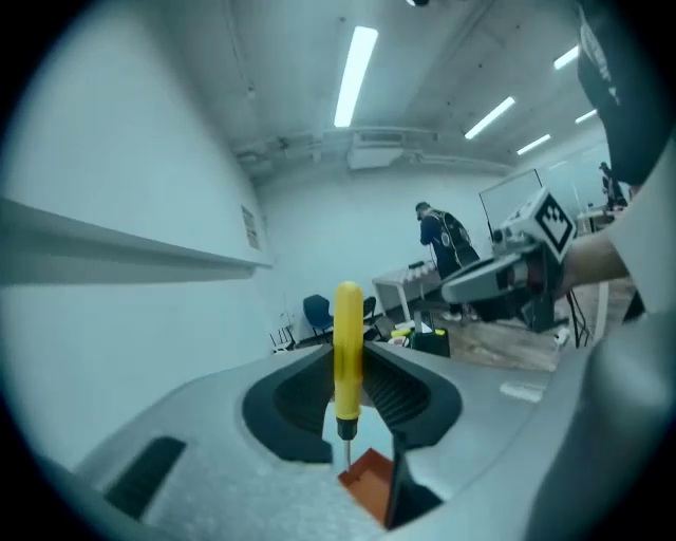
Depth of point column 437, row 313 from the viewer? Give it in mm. About 2189 mm from the camera.
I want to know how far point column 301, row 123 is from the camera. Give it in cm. Its depth is about 169.3 cm.
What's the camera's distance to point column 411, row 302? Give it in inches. Maybe 117.8 in.
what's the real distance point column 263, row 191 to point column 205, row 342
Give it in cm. Close to 259.4 cm.
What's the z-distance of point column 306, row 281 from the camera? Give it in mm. The depth is 2602 mm.
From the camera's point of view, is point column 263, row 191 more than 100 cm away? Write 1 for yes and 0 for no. 1
